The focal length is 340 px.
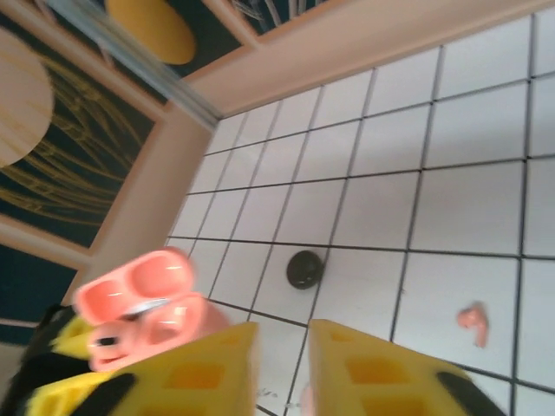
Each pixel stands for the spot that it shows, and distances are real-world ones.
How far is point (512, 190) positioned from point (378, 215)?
13.5 centimetres

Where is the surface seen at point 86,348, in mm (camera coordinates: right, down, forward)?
(-90, 64, 159)

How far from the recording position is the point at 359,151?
472 mm

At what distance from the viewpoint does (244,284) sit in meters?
0.500

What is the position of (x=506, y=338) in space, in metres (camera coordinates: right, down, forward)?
(0.184, 0.102, 0.272)

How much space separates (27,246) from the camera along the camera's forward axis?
0.595 metres

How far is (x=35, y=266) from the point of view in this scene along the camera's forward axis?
60.4 centimetres

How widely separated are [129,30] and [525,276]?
2.520ft

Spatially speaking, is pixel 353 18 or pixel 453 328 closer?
pixel 453 328

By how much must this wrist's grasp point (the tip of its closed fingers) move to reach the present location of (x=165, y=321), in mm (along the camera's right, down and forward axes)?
(-48, 11, 47)

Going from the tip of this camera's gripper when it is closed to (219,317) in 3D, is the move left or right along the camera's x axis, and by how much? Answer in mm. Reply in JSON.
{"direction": "left", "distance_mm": 26}

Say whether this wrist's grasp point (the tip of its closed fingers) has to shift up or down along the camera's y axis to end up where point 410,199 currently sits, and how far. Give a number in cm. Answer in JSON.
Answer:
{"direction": "up", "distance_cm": 4.8}

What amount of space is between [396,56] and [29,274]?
27.98 inches

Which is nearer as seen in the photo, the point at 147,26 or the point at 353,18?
the point at 353,18

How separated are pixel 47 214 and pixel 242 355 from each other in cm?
68.6

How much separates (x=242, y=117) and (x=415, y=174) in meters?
0.451

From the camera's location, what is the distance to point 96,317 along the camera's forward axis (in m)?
0.150

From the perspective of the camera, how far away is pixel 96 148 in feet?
2.232

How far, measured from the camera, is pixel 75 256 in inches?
25.52

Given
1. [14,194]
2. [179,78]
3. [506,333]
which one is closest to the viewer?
[506,333]

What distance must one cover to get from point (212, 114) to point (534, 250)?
72.8 cm

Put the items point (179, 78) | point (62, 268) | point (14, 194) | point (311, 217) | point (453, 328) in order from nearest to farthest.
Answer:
point (453, 328)
point (311, 217)
point (14, 194)
point (62, 268)
point (179, 78)

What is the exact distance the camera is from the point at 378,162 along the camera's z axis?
0.442 meters

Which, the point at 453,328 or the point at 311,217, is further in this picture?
the point at 311,217

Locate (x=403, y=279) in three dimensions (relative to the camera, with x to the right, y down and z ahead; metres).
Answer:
(0.129, 0.069, 0.349)

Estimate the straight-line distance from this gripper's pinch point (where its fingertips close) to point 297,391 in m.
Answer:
0.319

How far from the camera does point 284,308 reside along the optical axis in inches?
16.94
